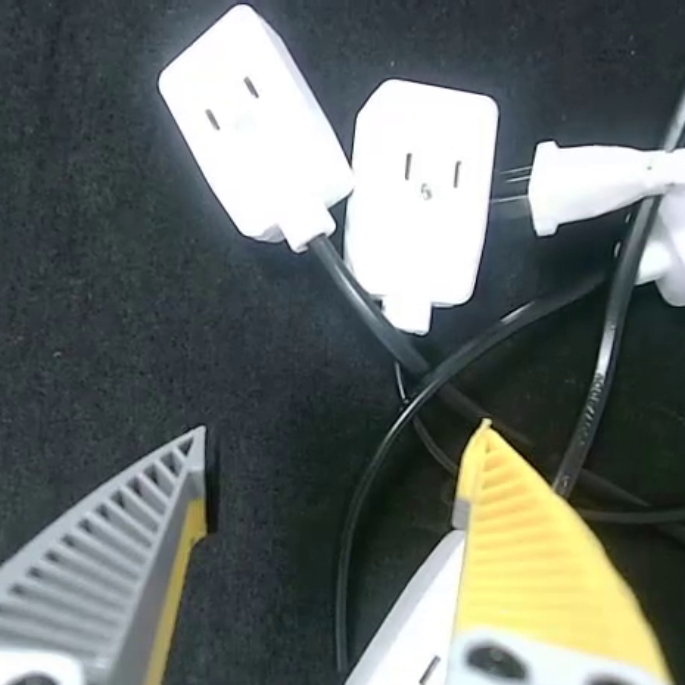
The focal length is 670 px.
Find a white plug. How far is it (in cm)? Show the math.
Pixel: (261, 140)
Edge pixels: (201, 38), (317, 235)
Size in the image = sqrt((317 - 201)^2 + (235 - 38)^2) = 229 px
True size: about 5.4 cm
Distance from the camera = focal length * true size / size in the image = 670 * 5.4 / 229 = 15.8 cm
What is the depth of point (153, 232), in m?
0.173
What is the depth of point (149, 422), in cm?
16.5
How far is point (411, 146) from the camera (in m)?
0.152
